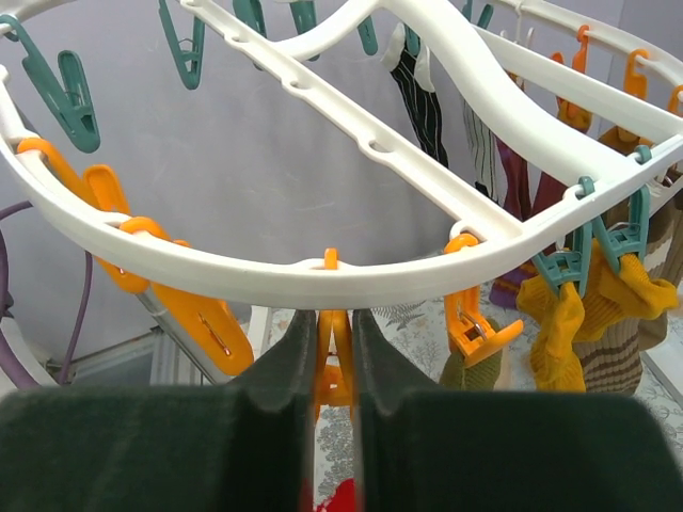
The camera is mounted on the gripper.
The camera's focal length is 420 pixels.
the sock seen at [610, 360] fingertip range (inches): 14.2
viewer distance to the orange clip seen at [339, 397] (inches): 4.7
